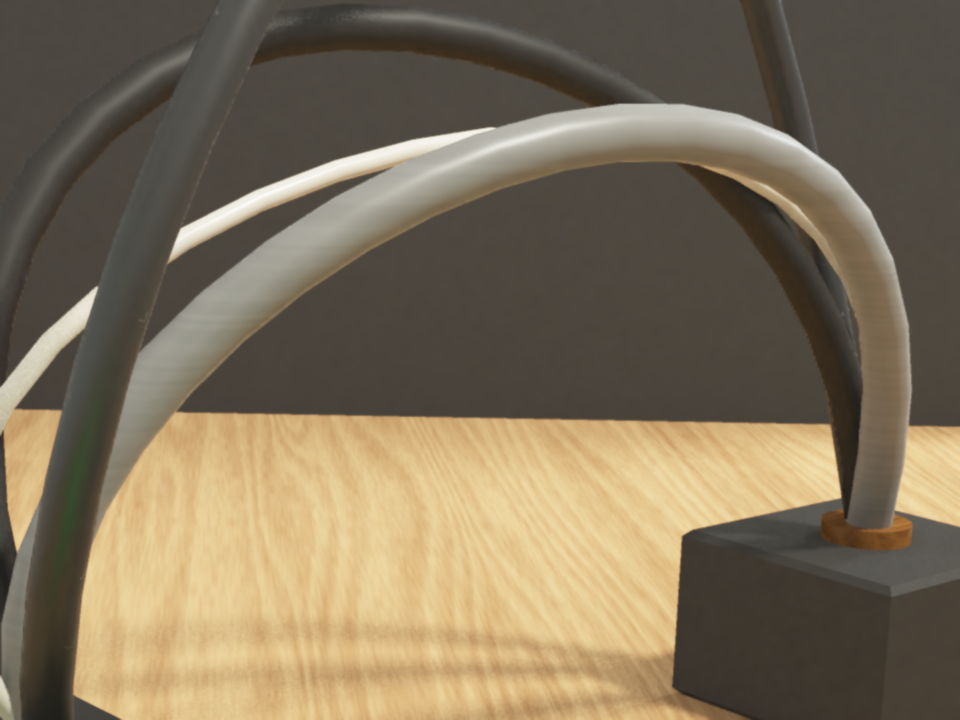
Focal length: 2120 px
| the spot at (874, 523) range from camera | 22.7 inches. |
| range to the spot at (750, 353) | 38.3 inches. |
| nearer of the spot at (648, 501) and the spot at (202, 558) | The spot at (202, 558). |
